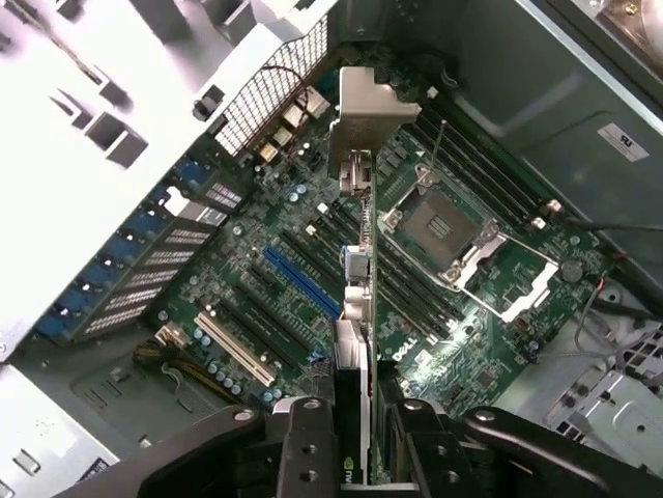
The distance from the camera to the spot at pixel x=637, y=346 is 362mm.
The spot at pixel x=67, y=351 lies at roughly 259mm from the camera.
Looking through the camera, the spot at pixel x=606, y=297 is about 377mm away.
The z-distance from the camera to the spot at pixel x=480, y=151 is 362mm.
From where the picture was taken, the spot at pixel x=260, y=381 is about 359mm away.
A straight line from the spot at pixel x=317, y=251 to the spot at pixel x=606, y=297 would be 273mm long.
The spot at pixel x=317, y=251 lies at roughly 361mm from the camera.
